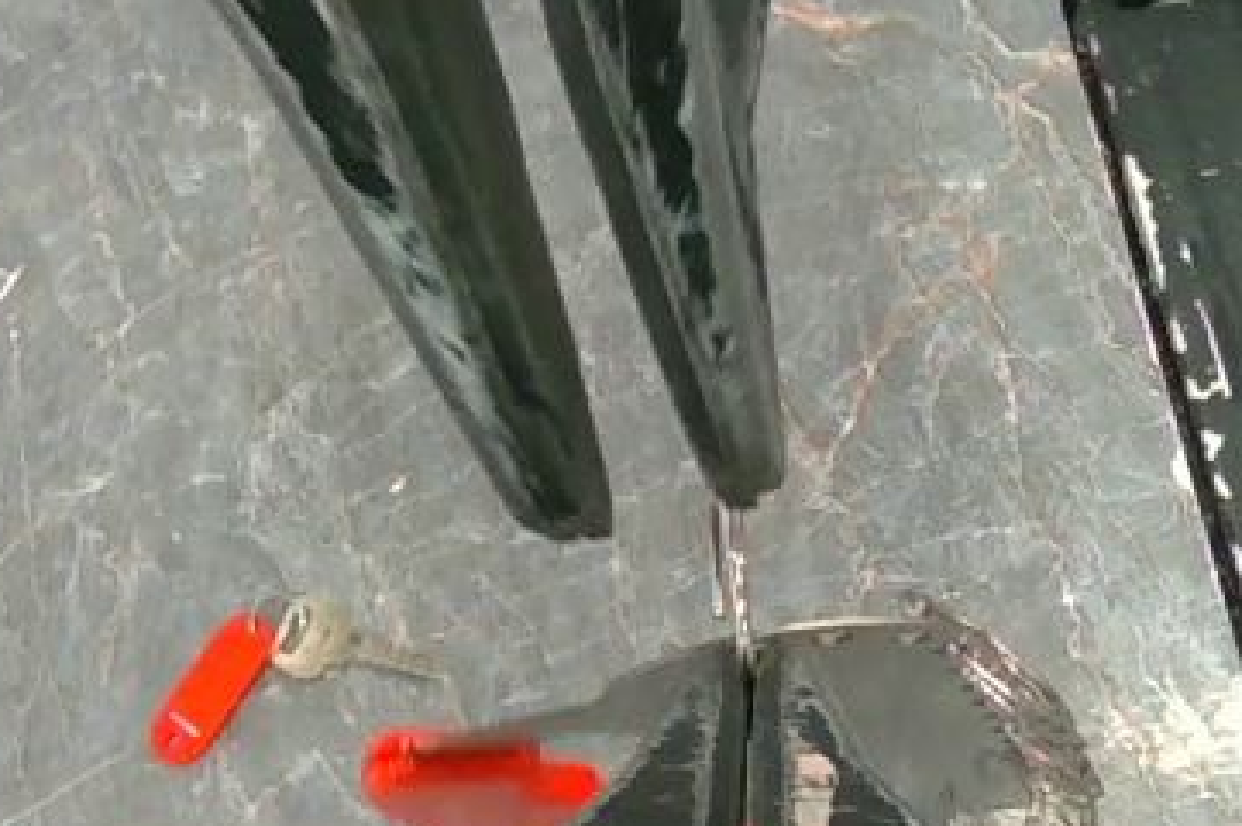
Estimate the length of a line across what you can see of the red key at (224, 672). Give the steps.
Actual size ≈ 5.0 cm
Edges: (162, 760), (264, 617)
Apparent size = sqrt((264 - 162)^2 + (760 - 617)^2) = 176 px
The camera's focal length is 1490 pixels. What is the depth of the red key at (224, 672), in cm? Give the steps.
Depth = focal length * actual size / apparent size = 1490 * 5.0 / 176 = 42.3 cm
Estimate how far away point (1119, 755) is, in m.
0.366
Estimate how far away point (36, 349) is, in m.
0.506
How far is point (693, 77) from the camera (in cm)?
8.8
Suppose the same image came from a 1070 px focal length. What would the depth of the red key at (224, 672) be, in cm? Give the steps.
Depth = focal length * actual size / apparent size = 1070 * 5.0 / 176 = 30.4 cm
